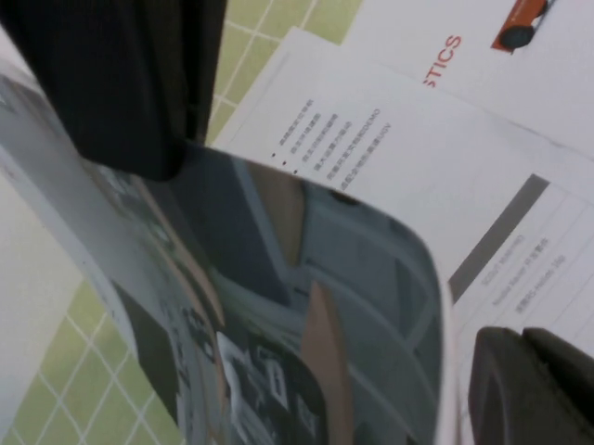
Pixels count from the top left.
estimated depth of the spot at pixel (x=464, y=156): 0.260 m
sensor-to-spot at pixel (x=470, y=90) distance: 0.271 m
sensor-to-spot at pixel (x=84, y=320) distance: 0.447 m
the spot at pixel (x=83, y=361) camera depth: 0.431 m
